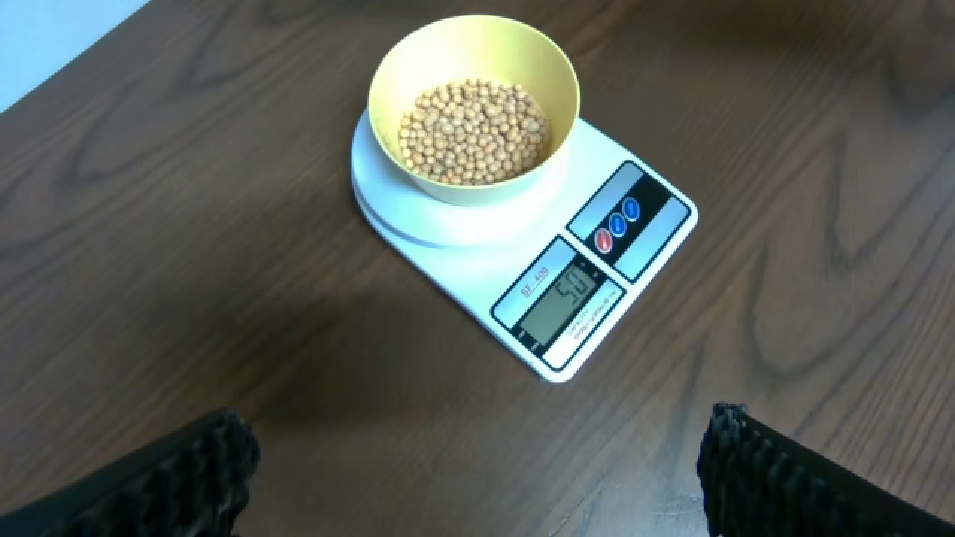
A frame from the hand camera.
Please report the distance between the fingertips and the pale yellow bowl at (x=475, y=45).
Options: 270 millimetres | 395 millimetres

270 millimetres

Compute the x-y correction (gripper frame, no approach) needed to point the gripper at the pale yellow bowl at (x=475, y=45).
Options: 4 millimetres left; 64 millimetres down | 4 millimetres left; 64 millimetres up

4 millimetres left; 64 millimetres up

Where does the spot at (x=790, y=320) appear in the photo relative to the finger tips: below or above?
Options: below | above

above

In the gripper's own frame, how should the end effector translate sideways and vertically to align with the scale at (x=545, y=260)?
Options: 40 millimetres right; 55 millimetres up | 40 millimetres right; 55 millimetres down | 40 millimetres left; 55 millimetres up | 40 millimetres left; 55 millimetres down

40 millimetres right; 55 millimetres down

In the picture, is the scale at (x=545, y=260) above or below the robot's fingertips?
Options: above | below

above

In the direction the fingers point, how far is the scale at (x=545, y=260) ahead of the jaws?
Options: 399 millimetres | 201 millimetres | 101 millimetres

201 millimetres

